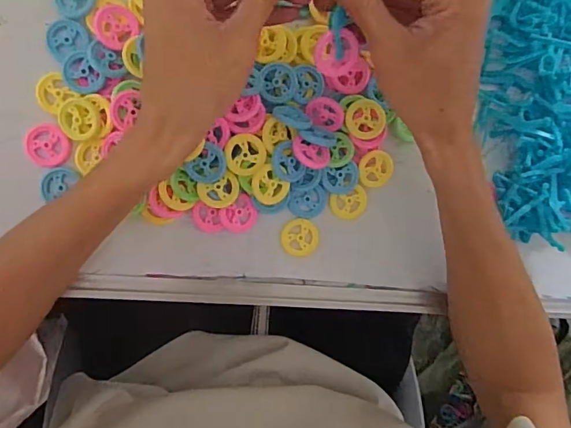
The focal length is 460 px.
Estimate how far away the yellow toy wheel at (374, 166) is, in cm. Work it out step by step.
Edges: (376, 149), (376, 188)
True size ≈ 3.0 cm
Size in the image = 188 - 149 = 39 px
Distance from the camera = focal length × true size / size in the image = 460 × 3.0 / 39 = 35.4 cm
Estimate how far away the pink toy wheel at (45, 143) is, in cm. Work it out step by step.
Edges: (24, 145), (71, 145)
True size ≈ 3.3 cm
Size in the image = 71 - 24 = 47 px
Distance from the camera = focal length × true size / size in the image = 460 × 3.3 / 47 = 32.3 cm
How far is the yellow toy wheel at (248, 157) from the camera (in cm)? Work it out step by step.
Edges: (224, 154), (267, 154)
True size ≈ 3.0 cm
Size in the image = 267 - 224 = 43 px
Distance from the camera = focal length × true size / size in the image = 460 × 3.0 / 43 = 32.1 cm
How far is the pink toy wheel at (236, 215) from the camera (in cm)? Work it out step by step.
Edges: (222, 226), (252, 202)
True size ≈ 2.9 cm
Size in the image = √((252 - 222)² + (226 - 202)²) = 38 px
Distance from the camera = focal length × true size / size in the image = 460 × 2.9 / 38 = 35.1 cm
